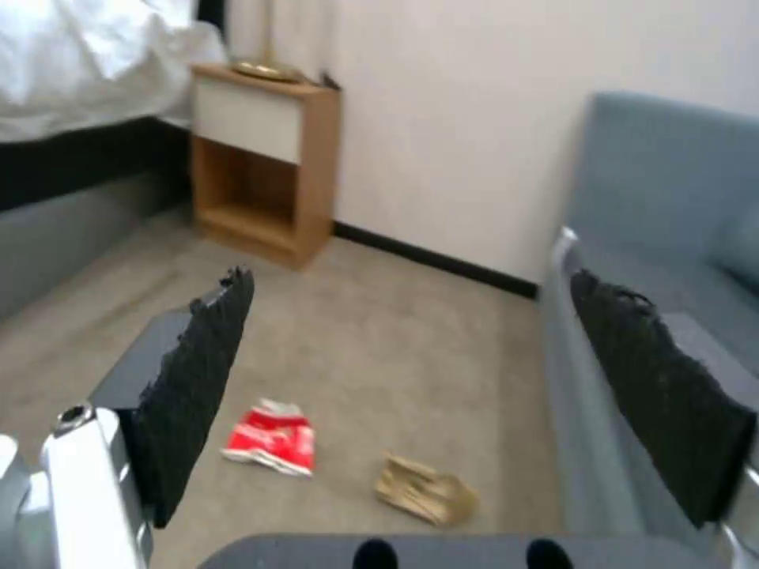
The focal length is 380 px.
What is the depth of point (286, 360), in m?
0.959
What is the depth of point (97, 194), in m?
1.087
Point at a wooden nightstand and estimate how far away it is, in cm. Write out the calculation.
Pixel: (265, 135)
Edges: (193, 162), (335, 171)
Size in pixels = sqrt((335 - 193)^2 + (171 - 162)^2) = 142 px
True size ≈ 48.5 cm
Depth = focal length * true size / size in pixels = 380 * 48.5 / 142 = 129.8 cm
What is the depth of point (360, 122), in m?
1.433
